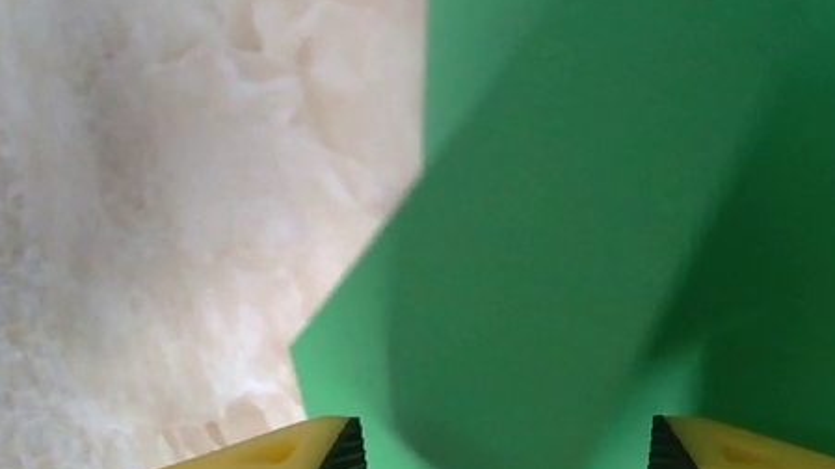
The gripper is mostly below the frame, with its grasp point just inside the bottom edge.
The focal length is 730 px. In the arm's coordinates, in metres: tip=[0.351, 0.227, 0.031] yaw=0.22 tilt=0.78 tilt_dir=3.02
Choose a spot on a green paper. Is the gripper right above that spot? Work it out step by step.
Green paper: at (555, 218)
Spot straight below the gripper: (590, 401)
Gap right in the picture ~ -0.007 m
Gap up in the picture ~ 0.026 m
Picture right, in the arm's axes = (cos(yaw), sin(yaw)) = (cos(0.22), sin(0.22)) = (0.976, 0.218)
Picture up, in the arm's axes = (-sin(yaw), cos(yaw)) = (-0.218, 0.976)
Move = gap right * picture right + gap up * picture up = -0.007 * (0.976, 0.218) + 0.026 * (-0.218, 0.976) = (-0.013, 0.024) m
Goal = tip + move = (0.351, 0.227) + (-0.013, 0.024) = (0.338, 0.251) m
Distance to move = sqrt((-0.013)**2 + 0.024**2) = 0.027 m
Lined up (within 0.02 m)? 0.027 >= 0.02, so no
